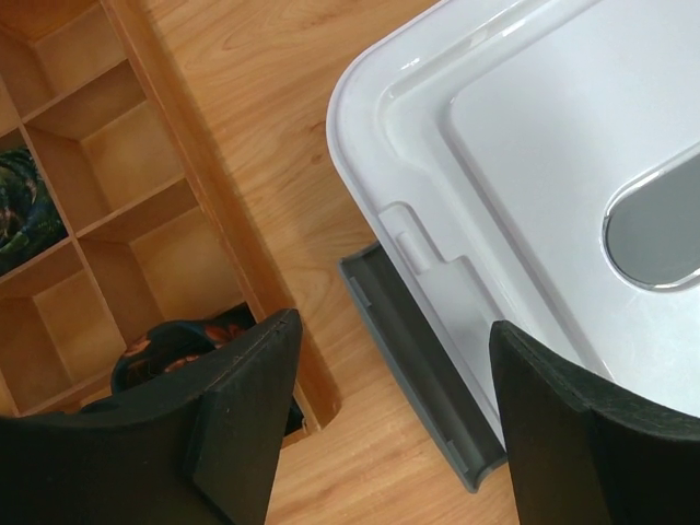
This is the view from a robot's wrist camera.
camera to pixel (91,252) distance pls
Measure in cm. Depth: 31.2 centimetres.
Give the depth of pixel (642,433) relative to the camera. Measure in cm. I'd estimate 5.7 centimetres.
Calculate the distance from pixel (544,403) to pixel (579,450). Measure in cm. That's roughly 1.8 centimetres.
I want to know how far pixel (100,206) is from the camera. Measure in cm. It's about 34.4 centimetres away.
Which has the larger depth value, pixel (528,489) or pixel (579,450)? pixel (528,489)
What's the distance to pixel (544,403) from the camera position? Measure in cm. It's 9.0 centimetres away.
